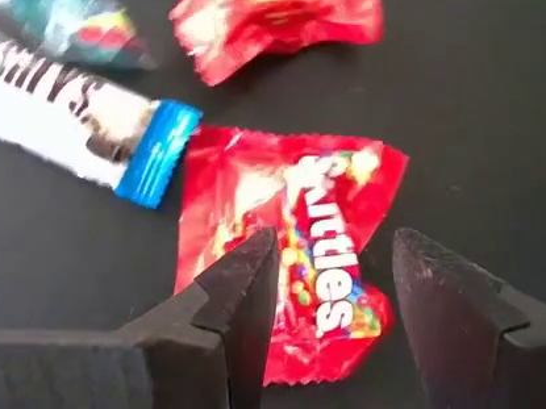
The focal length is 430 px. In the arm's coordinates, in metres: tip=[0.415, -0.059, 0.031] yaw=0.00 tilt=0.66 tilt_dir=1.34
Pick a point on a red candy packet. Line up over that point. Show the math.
Red candy packet: pixel (308, 184)
Where the gripper would land: (322, 259)
Offset right in the image ≈ -0.005 m
Offset up in the image ≈ 0.023 m
Image right, in the arm's axes = (cos(yaw), sin(yaw)) = (cos(0.00), sin(0.00)) = (1.000, 0.000)
Image up, in the arm's axes = (-sin(yaw), cos(yaw)) = (0.000, 1.000)
Move = offset right × image right + offset up × image up = -0.005 × (1.000, 0.000) + 0.023 × (0.000, 1.000) = (-0.005, 0.023) m
Target = tip + move = (0.415, -0.059) + (-0.005, 0.023) = (0.410, -0.036) m
Distance to move = √((-0.005)² + 0.023²) = 0.024 m
Lined up before the move (within 0.02 m)? 0.024 ≥ 0.02, so no
